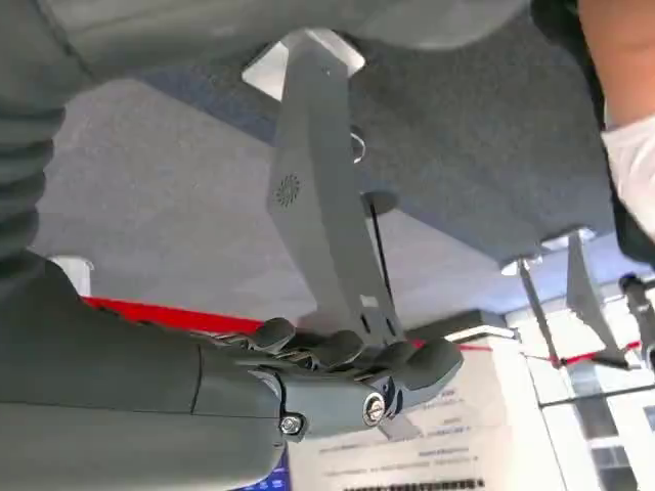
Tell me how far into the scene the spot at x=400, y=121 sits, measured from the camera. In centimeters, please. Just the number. 178.7
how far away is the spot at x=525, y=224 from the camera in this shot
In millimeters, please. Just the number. 2860
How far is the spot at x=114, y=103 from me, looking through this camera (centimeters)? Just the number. 152.3
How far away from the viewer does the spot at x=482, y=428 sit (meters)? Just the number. 4.137
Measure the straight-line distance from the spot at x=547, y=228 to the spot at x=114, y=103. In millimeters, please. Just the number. 2678
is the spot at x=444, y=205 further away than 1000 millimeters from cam Yep
